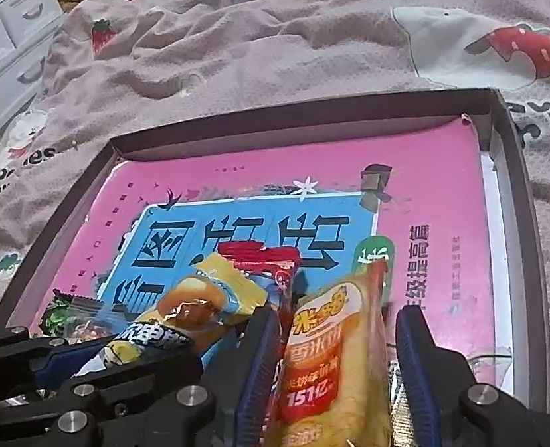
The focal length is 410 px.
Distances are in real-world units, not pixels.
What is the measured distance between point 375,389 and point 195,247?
15.5cm

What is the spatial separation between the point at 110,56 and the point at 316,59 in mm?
413

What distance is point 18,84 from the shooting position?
1202 mm

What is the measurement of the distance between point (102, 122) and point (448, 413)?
1.387ft

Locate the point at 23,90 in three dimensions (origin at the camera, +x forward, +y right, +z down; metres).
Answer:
(1.222, -0.933, -0.460)

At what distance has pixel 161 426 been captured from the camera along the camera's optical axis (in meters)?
0.07

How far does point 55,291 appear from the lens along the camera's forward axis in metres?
0.23

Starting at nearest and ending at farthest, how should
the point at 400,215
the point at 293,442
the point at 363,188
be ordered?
the point at 293,442
the point at 400,215
the point at 363,188

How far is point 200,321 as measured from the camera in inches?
5.79

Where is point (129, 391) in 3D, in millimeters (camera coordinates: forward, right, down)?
(120, -49, 54)

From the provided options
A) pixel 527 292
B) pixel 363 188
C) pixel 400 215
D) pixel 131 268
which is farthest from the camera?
pixel 131 268

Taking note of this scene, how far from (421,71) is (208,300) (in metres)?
0.24

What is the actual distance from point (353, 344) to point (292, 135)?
0.18 m

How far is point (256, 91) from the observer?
331 millimetres

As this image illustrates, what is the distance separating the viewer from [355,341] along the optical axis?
11.9cm

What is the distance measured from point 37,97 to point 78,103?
24.7 cm

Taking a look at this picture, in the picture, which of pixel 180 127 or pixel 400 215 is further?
pixel 180 127

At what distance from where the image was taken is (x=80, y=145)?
1.314 ft

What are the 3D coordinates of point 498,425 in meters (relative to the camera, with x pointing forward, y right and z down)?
(0.061, 0.040, 0.039)

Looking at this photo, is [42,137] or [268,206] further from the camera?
[42,137]

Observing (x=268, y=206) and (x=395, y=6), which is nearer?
(x=268, y=206)

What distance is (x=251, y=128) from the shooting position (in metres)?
0.28

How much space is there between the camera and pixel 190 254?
0.24 metres
